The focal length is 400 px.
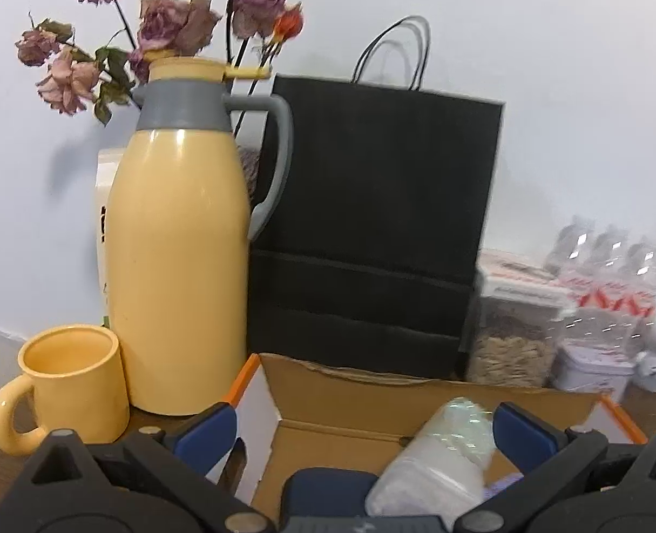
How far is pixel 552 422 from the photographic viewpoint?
319 millimetres

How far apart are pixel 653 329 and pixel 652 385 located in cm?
9.2

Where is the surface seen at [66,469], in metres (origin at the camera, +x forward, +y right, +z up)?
(0.075, -0.066, -0.047)

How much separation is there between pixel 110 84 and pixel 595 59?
2.086 ft

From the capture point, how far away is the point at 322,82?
16.41 inches

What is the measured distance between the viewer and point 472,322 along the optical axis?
44.9 cm

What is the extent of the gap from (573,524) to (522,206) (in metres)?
0.529

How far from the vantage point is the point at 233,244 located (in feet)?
1.118

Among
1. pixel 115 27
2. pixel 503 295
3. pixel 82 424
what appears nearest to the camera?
pixel 82 424

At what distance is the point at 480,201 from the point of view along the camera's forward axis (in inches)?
15.72

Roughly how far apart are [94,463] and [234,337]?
0.988 feet

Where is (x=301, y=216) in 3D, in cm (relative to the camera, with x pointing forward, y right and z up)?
(44.6, -3.0, 5.5)

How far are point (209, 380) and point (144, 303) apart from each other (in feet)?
0.309

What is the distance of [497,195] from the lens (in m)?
0.509

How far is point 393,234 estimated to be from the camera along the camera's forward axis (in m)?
0.432

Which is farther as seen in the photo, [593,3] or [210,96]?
[593,3]

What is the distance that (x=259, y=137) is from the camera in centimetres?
52.2

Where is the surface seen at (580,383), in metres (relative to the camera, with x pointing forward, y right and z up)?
(0.408, 0.308, -0.139)

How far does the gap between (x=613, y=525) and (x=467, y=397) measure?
29.4cm

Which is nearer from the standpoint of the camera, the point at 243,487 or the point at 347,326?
the point at 243,487

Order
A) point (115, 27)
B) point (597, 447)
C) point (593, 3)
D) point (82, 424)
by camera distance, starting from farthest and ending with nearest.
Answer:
point (115, 27)
point (593, 3)
point (82, 424)
point (597, 447)

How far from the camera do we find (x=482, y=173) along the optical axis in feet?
1.289

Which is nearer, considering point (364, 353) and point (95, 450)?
point (95, 450)
